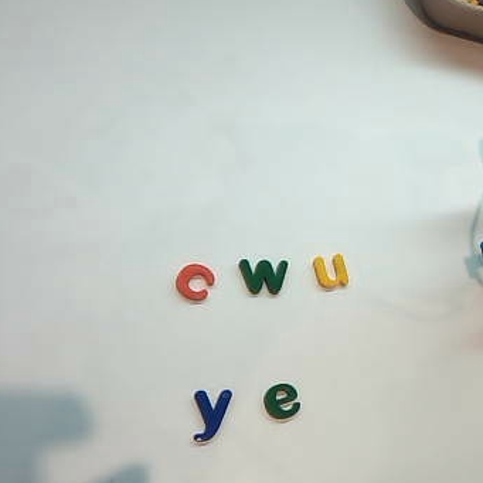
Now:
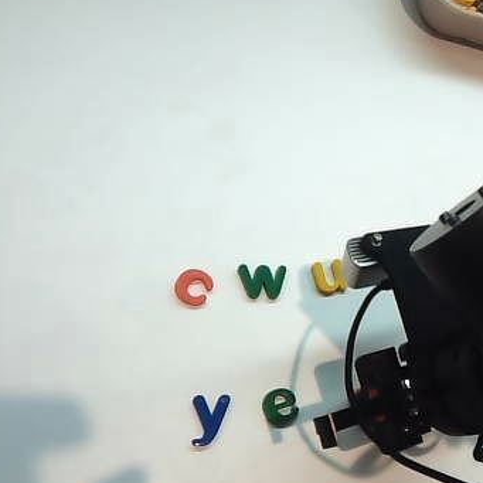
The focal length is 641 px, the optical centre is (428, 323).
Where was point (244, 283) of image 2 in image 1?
[245, 278]
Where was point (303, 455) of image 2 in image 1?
[306, 450]
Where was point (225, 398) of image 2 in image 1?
[227, 394]
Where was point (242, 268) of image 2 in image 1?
[244, 263]
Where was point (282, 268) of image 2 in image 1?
[283, 263]
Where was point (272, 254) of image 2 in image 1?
[272, 249]
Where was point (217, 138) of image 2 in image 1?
[218, 133]
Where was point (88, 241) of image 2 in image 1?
[89, 237]
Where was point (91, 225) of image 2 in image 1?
[92, 221]
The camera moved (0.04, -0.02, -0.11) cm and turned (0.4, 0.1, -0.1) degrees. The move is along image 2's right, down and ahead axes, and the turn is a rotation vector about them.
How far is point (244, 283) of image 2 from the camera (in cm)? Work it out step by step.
In image 1: (245, 278)
Lens distortion: small
Corrected for the turn = (245, 278) rotated by (-0.4, -0.1, 0.1) degrees = (244, 282)
Shift in y = 282 − 283 = -1 px, too small to triangulate
Depth by eye ≈ 44.2 cm
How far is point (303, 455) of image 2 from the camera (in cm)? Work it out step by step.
In image 1: (306, 450)
Lens distortion: small
Corrected for the turn = (306, 450) rotated by (-0.4, -0.1, 0.1) degrees = (304, 454)
Shift in x = 304 − 303 = 1 px, too small to triangulate
Depth by eye ≈ 43.2 cm
